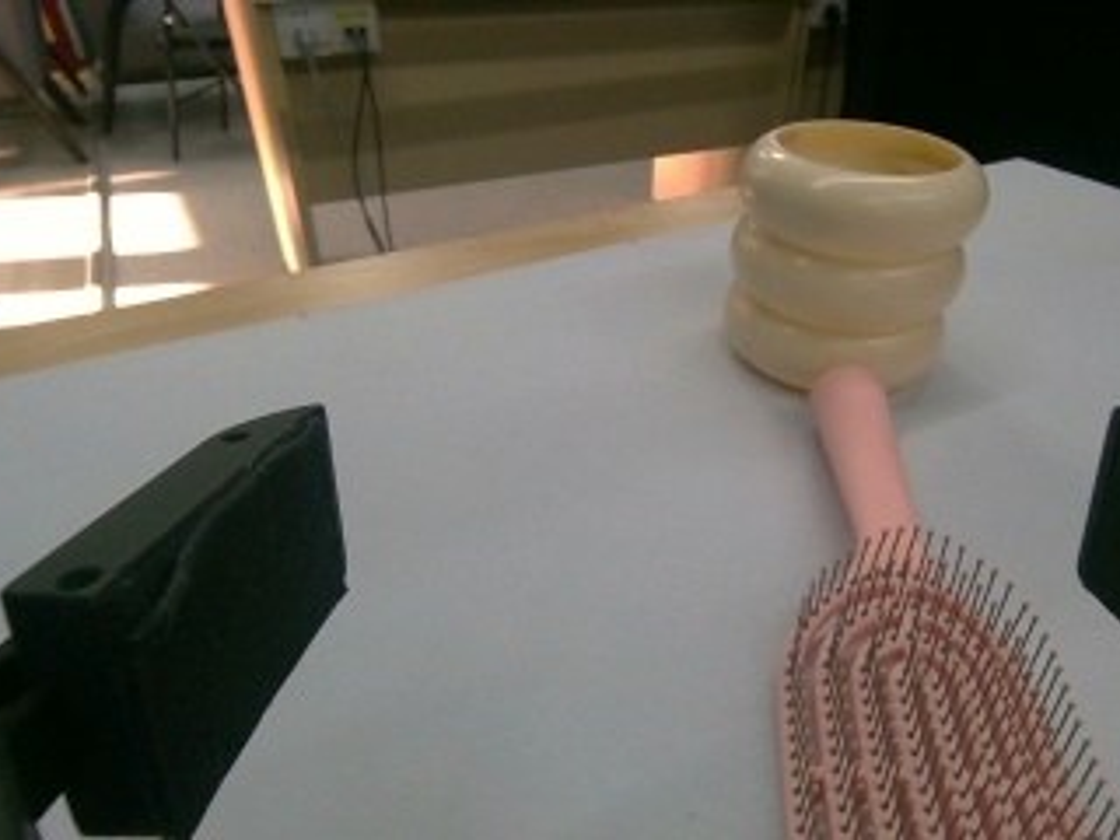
How much jaw opening does the cream holder @ x=862, y=190 require? Give it in centimetres. Answer in a sentence.
Answer:
A gripper closing on the cream holder @ x=862, y=190 needs an opening of about 9.7 cm.
How broad is the handle? Give it in centimetres. Answer in a sentence.
Answer:
A grasp on the handle requires a jaw opening of about 2.3 cm.
In this picture, how far from the camera is the cream holder @ x=862, y=190? Give it in centimetres. Answer in a sentence.
Answer:
Along the camera's viewing axis, the cream holder @ x=862, y=190 is 28.9 cm out.
